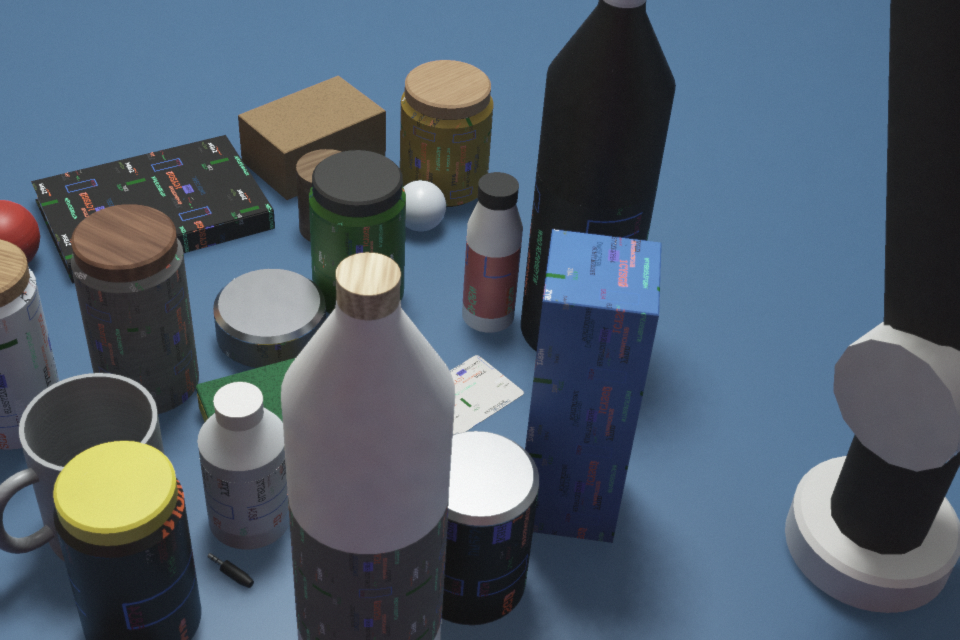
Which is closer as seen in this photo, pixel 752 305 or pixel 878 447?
pixel 878 447

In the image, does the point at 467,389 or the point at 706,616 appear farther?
the point at 467,389

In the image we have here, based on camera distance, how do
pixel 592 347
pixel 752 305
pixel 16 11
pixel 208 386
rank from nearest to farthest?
pixel 592 347, pixel 208 386, pixel 752 305, pixel 16 11

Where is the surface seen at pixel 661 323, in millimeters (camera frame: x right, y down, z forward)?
(147, 3, 1052)

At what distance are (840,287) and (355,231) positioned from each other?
0.420 m

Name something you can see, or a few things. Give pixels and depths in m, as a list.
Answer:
- jar (446, 128): 1.083 m
- bottle (492, 255): 0.978 m

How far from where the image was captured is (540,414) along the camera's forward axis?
809 millimetres

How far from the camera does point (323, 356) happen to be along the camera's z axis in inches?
24.52

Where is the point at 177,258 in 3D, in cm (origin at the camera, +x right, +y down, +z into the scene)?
(-20.5, -4.2, 88.3)

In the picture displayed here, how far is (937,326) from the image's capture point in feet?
2.389

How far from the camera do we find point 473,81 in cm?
110.1

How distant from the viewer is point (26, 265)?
2.768ft

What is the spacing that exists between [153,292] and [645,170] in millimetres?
343

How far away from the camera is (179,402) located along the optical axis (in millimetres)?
947

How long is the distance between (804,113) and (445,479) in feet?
2.471

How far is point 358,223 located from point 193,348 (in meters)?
0.151

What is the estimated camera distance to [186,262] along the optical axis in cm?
107.4

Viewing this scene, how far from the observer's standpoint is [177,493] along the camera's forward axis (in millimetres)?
740
